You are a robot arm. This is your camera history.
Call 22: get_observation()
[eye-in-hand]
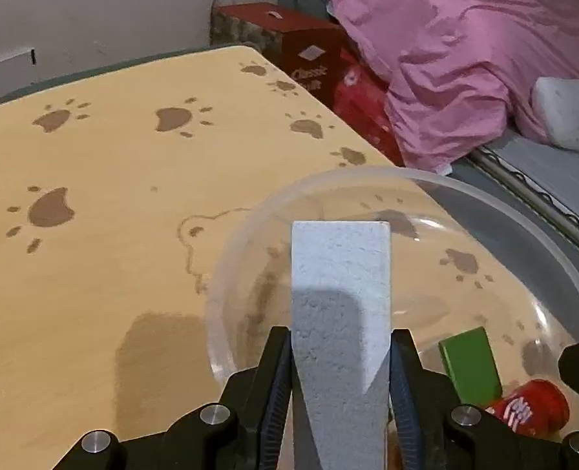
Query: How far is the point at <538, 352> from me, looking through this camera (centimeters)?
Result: 20.6 centimeters
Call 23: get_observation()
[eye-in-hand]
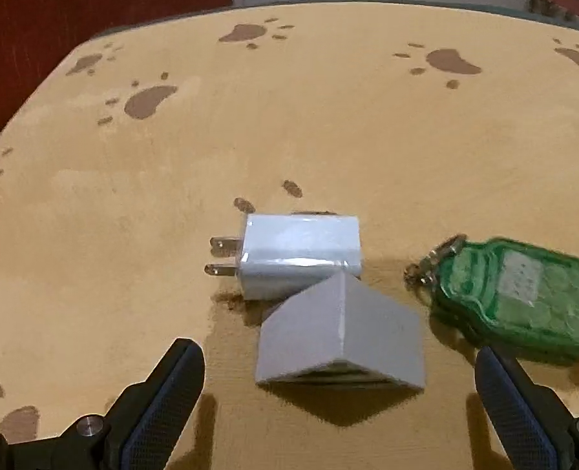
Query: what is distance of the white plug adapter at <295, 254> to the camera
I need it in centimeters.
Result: 13.9 centimeters
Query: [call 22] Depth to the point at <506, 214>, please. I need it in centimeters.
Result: 24.7 centimeters
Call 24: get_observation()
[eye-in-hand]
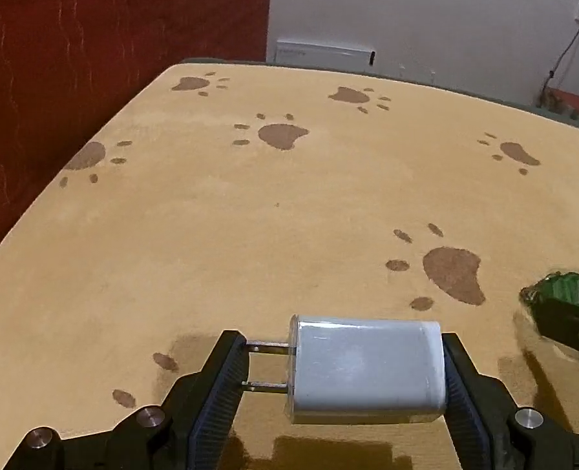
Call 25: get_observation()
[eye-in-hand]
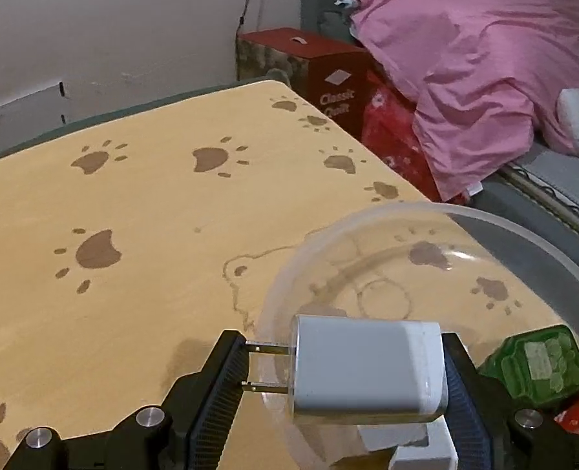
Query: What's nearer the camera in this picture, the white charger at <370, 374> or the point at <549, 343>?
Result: The white charger at <370, 374>
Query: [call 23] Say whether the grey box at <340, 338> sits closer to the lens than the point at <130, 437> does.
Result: Nope
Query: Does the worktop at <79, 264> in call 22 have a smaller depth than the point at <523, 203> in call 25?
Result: Yep
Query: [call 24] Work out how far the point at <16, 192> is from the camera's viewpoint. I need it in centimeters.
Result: 23.0 centimeters
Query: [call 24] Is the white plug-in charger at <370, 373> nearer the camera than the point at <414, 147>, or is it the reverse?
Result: The white plug-in charger at <370, 373>
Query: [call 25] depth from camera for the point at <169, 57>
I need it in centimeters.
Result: 151.1 centimeters
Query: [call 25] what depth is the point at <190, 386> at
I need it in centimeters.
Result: 9.2 centimeters
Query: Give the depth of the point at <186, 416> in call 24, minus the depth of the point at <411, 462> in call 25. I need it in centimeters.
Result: -7.0 centimeters
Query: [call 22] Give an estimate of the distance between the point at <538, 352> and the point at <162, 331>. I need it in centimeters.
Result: 22.2 centimeters
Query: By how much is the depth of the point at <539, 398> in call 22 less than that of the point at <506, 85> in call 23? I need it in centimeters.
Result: 8.2 centimeters
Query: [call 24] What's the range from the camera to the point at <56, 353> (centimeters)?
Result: 15.8 centimeters
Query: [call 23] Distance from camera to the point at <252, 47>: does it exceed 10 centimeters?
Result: Yep
